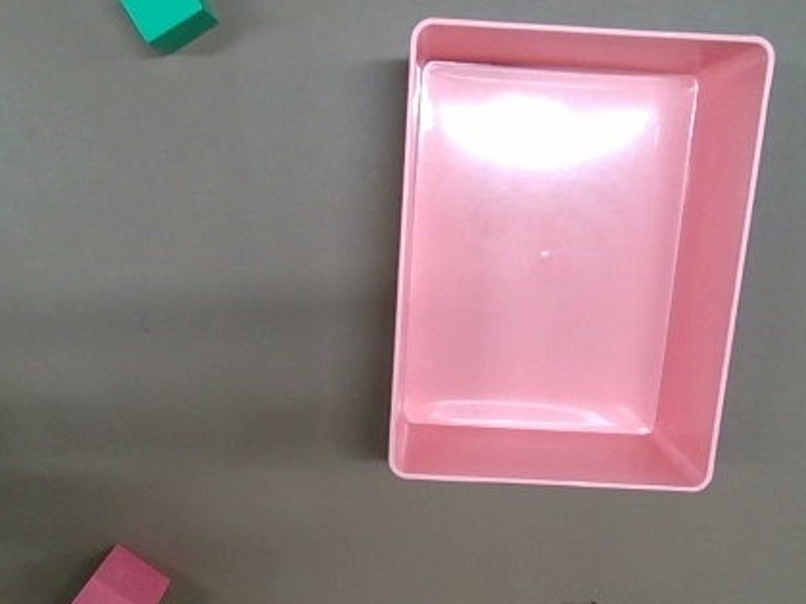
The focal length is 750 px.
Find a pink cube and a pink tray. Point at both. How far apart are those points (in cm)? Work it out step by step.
Pink cube: at (127, 583), depth ≈ 61.9 cm
Pink tray: at (578, 185), depth ≈ 60.1 cm
Gap across the image ≈ 49.7 cm
Depth gap = 61.9 − 60.1 = 1.8 cm
Total distance = √(gap across the image² + depth gap²) = √(49.7² + 1.8²) = 49.7 cm
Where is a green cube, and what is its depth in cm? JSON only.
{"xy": [169, 12], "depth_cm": 53.1}
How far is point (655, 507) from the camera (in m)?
0.662
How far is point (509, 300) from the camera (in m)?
0.623
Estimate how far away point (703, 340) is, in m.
0.556
